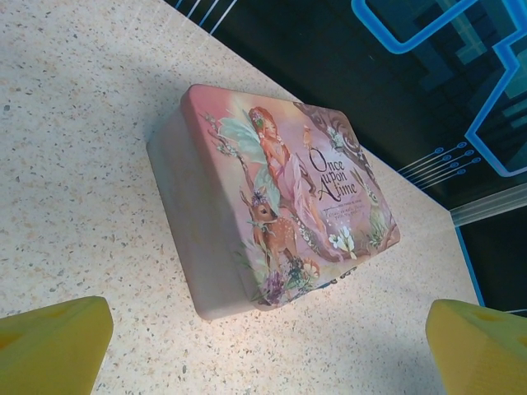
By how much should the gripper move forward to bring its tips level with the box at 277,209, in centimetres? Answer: 15.3 cm or so.
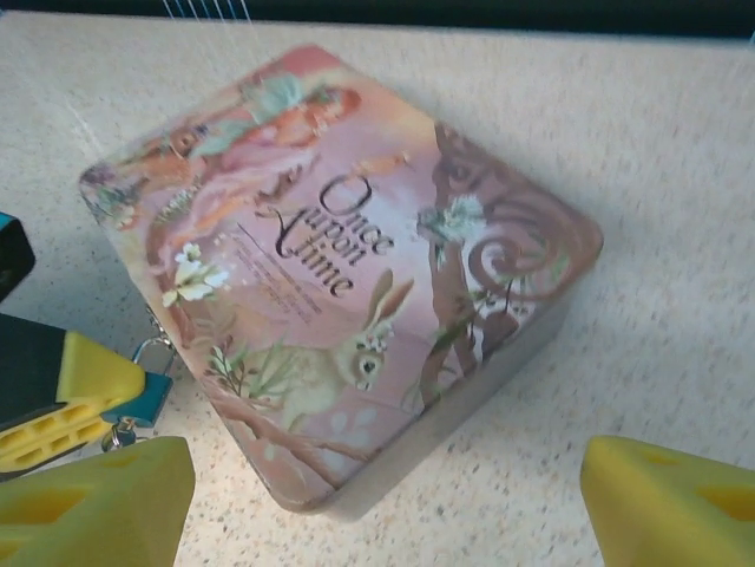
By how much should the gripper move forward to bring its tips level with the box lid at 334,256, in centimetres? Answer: 13.4 cm or so.
